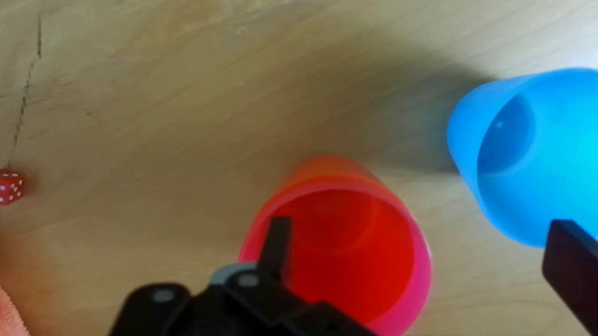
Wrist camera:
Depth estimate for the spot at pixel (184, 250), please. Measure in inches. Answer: 11.6 inches
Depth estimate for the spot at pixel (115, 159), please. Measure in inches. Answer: 11.1 inches
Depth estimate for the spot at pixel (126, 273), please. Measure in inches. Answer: 11.8 inches
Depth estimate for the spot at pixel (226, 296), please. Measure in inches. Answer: 4.4 inches
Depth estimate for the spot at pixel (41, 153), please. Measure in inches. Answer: 11.2 inches
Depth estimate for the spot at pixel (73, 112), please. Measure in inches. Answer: 10.9 inches
